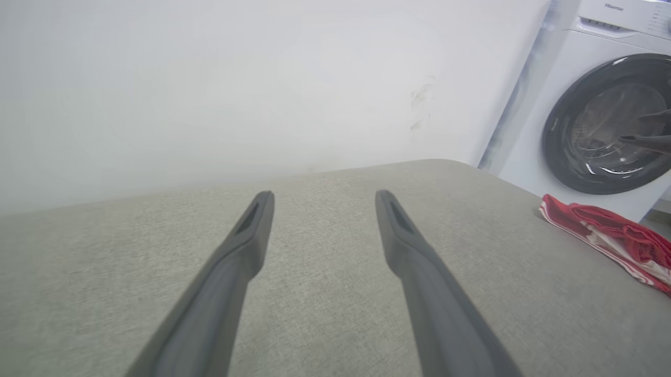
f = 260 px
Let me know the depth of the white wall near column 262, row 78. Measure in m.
Roughly 0.489 m.
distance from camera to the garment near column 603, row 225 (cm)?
I'd say 36.7 cm.
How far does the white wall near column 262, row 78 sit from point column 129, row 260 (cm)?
My estimate is 38.5 cm.
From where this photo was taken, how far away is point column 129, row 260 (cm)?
20.7 cm from the camera.
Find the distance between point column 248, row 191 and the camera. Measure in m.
The camera is 0.340 m from point column 248, row 191.
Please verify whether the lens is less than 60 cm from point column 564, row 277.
yes
